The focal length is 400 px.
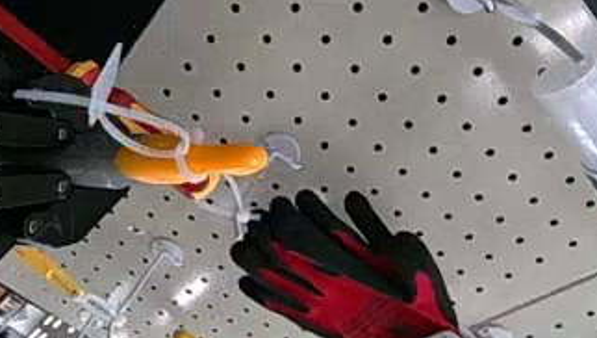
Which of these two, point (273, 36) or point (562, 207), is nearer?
point (273, 36)

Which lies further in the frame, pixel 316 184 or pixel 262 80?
pixel 316 184

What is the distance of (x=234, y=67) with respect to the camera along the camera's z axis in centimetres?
28.9

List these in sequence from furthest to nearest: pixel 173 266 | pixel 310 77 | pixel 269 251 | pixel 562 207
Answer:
1. pixel 173 266
2. pixel 562 207
3. pixel 310 77
4. pixel 269 251

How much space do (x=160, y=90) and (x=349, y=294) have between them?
0.674ft

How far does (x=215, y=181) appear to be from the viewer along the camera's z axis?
0.767 feet

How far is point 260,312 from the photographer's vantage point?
42.9cm

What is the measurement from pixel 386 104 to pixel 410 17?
0.200 feet

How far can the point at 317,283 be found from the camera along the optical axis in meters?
0.270

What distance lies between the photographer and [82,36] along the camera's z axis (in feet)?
1.104

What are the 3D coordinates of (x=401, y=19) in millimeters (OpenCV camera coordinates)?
(66, -97, 257)

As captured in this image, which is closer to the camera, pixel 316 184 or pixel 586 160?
pixel 586 160

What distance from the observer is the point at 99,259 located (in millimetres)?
420

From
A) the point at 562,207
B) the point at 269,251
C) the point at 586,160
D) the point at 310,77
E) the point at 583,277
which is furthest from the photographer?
the point at 583,277

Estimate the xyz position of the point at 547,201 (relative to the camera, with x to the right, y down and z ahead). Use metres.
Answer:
(0.192, 0.025, 0.312)

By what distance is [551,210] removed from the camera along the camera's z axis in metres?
0.316

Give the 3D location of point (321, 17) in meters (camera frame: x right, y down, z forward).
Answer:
(0.015, -0.100, 0.263)

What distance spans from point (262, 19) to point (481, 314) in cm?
33.2

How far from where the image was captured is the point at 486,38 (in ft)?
0.841

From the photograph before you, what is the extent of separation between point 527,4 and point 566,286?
249 mm

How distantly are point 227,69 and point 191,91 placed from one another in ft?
0.114

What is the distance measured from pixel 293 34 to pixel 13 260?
40.7cm

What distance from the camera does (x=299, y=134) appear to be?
310 millimetres
